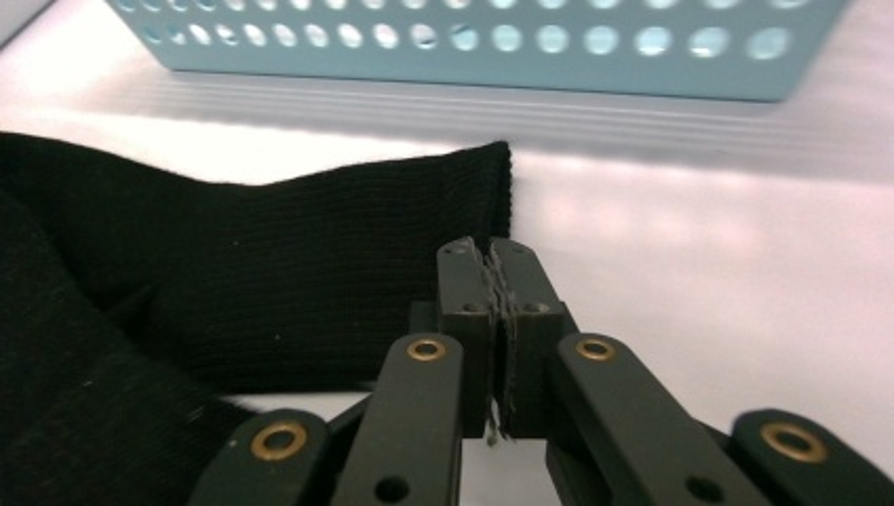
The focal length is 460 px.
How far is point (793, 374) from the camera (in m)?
0.10
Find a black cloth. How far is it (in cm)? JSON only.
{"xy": [195, 289], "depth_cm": 13.2}
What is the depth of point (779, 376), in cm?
10.2
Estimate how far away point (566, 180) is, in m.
0.14
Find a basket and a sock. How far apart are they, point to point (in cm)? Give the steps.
Basket: at (682, 47), depth ≈ 13.5 cm
Sock: at (258, 281), depth ≈ 12.8 cm
Gap across the image ≈ 14.0 cm
Depth gap = 13.5 - 12.8 = 0.7 cm
Distance = √(gap across the image² + depth gap²) = √(14.0² + 0.7²) = 14.0 cm
